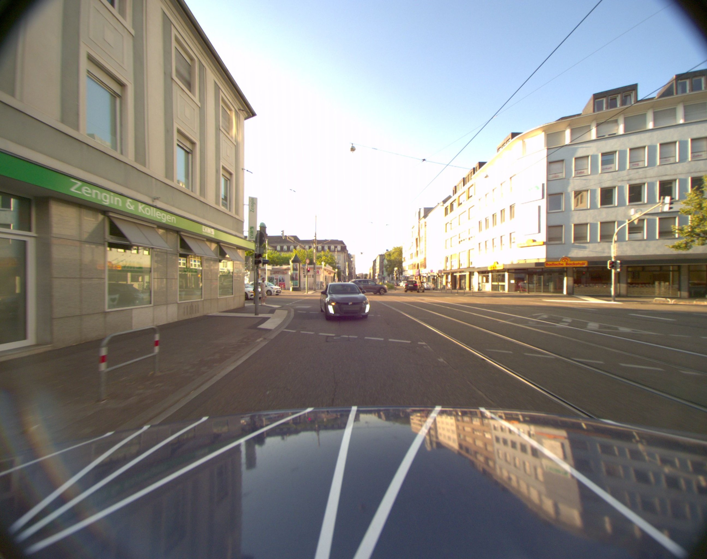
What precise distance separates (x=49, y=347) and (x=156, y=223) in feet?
12.6

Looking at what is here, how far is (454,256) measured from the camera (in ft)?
145

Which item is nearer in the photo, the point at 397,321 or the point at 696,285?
the point at 397,321

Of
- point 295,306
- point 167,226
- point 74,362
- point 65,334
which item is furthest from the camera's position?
point 295,306

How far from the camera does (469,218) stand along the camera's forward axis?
37.8 m

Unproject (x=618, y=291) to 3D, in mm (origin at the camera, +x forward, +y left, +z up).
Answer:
(21787, -23155, -814)

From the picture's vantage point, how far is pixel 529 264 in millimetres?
23301

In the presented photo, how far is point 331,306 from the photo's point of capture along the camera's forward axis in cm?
939

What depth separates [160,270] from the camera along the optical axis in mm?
8155

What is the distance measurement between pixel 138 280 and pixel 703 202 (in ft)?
110

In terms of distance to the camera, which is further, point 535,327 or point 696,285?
point 696,285

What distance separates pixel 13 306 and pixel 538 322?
14751 mm

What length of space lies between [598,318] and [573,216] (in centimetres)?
1732

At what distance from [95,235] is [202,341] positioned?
3.63m

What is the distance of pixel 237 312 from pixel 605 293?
98.2 feet

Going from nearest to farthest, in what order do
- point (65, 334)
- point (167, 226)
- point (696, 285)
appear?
1. point (65, 334)
2. point (167, 226)
3. point (696, 285)

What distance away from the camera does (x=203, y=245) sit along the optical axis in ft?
33.5

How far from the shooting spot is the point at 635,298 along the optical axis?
69.0 feet

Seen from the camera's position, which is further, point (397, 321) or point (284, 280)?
point (284, 280)

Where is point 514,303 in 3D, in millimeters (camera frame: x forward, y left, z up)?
(17424, -11207, -1501)

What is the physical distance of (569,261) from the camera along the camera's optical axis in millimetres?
21789

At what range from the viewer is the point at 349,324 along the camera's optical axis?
9.36m

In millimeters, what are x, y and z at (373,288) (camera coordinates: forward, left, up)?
(26028, -1931, -621)
